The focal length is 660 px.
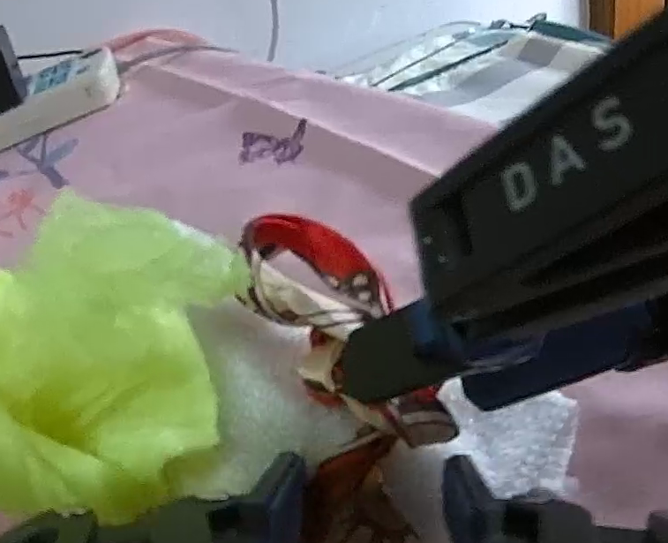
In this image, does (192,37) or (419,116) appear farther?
(192,37)

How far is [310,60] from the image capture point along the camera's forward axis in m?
0.826

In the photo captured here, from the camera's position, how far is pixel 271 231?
180 mm

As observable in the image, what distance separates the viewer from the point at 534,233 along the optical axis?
0.247 ft

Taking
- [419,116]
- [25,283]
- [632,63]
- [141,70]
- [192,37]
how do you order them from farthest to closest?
[192,37] → [141,70] → [419,116] → [25,283] → [632,63]

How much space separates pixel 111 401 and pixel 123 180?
0.284 metres

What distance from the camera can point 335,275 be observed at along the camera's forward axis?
0.182 metres

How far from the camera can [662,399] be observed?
7.61 inches

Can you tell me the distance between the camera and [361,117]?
396mm

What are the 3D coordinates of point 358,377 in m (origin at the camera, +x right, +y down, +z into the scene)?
(0.005, 0.023, 0.145)

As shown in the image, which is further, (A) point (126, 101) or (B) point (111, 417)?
(A) point (126, 101)

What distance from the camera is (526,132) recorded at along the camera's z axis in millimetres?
73

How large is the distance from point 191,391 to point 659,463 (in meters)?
0.137

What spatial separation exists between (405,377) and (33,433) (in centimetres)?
7.7

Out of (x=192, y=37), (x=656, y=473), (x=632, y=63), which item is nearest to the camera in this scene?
(x=632, y=63)

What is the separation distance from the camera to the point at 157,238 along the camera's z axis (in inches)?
4.98

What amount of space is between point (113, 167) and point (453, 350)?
0.348 m

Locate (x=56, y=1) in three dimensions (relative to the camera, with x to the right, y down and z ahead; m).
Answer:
(-0.279, -0.269, 0.575)

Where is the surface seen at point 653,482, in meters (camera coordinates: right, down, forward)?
(0.093, 0.062, 0.171)

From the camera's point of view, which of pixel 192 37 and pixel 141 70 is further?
pixel 192 37

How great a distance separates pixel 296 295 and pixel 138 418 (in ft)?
0.177

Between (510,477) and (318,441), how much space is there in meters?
0.054

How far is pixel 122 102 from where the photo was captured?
509 mm
